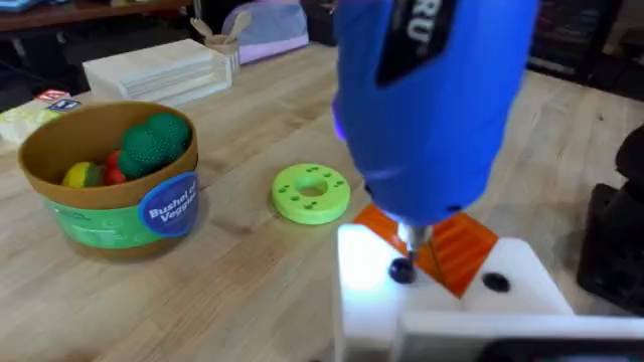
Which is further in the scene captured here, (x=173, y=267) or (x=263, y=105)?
(x=263, y=105)

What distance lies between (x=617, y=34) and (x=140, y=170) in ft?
6.146

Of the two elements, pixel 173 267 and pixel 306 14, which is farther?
pixel 306 14

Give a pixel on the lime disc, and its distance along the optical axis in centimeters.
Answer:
(311, 193), 43.4 centimeters

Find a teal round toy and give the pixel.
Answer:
(154, 141)

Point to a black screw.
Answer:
(401,270)

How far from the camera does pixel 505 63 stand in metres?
0.088

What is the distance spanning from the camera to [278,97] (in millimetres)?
635

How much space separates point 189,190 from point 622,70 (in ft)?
6.064

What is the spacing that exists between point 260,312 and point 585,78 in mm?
1699

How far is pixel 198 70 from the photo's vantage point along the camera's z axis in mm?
611

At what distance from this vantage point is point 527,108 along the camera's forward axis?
671 millimetres

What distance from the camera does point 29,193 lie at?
0.412m

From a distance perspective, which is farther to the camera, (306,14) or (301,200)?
(306,14)

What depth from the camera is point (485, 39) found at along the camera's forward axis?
8.4cm

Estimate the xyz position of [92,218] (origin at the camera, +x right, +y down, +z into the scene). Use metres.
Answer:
(-0.185, 0.028, 0.298)

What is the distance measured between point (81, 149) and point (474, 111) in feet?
1.291

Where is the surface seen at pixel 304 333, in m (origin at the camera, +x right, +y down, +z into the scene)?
(-0.012, 0.124, 0.305)

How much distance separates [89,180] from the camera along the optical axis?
332mm

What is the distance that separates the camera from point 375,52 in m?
0.094

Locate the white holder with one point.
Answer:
(454, 301)
